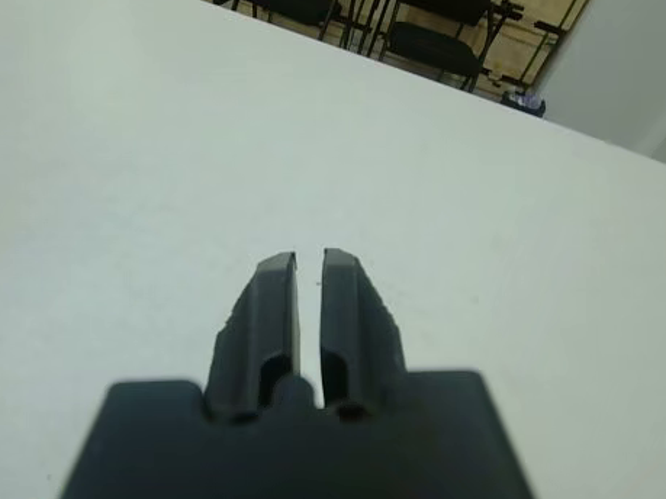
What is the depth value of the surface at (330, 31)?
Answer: 229.5 cm.
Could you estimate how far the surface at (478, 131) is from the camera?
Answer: 45.8 cm.
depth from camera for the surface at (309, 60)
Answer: 49.6 cm.
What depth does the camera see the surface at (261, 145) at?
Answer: 31.4 cm.
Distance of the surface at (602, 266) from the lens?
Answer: 31.3 cm.
